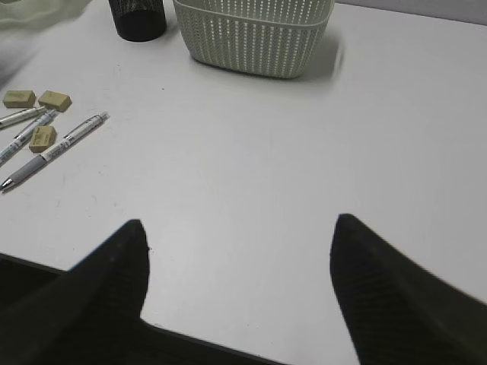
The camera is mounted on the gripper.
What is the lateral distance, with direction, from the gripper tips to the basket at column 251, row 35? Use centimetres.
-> 2.0 cm right
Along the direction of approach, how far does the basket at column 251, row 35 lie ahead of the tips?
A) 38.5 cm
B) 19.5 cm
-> A
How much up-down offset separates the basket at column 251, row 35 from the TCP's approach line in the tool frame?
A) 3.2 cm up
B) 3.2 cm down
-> A
